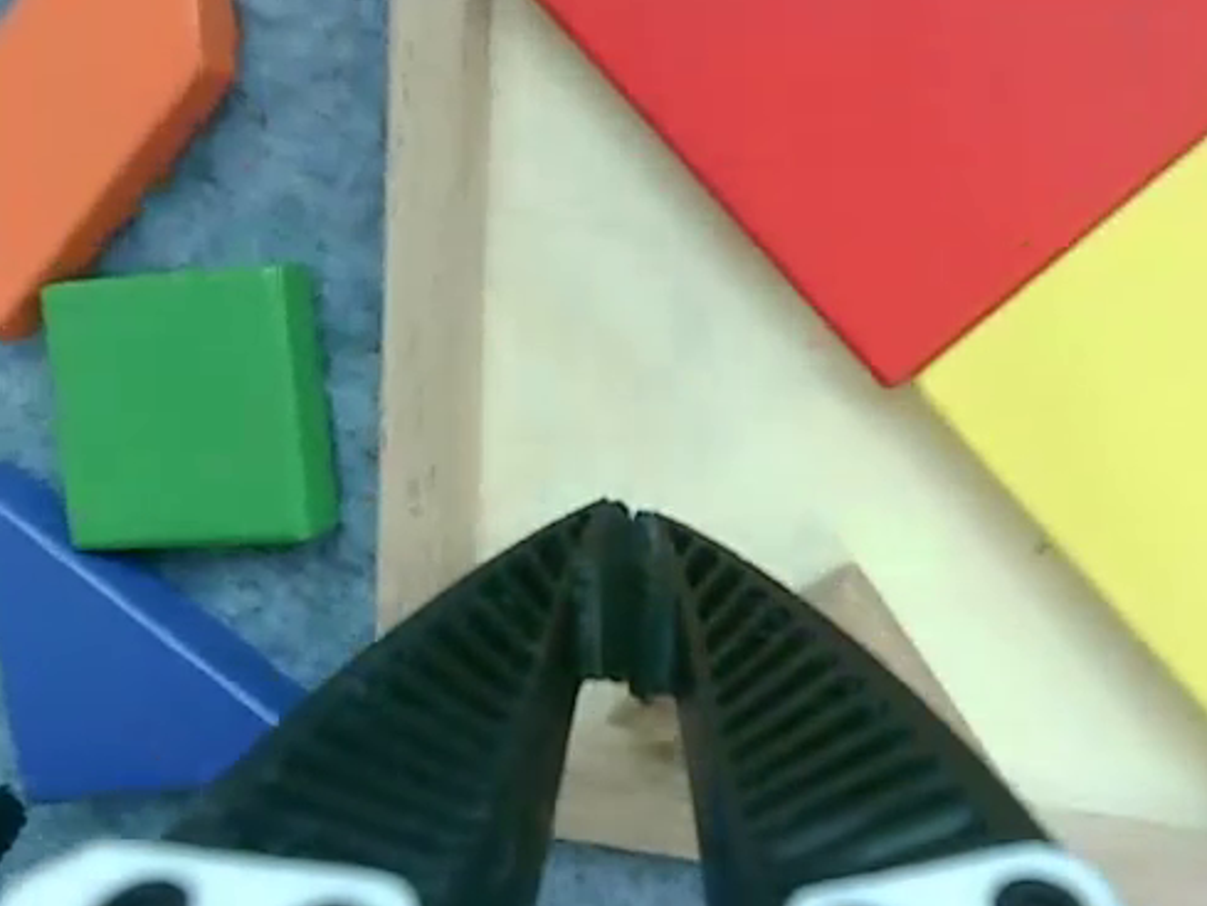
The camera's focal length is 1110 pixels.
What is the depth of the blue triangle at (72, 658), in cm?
14.1
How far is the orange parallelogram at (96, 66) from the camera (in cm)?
13.3
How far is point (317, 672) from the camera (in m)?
0.147
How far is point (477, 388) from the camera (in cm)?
13.5
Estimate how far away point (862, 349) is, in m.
0.118
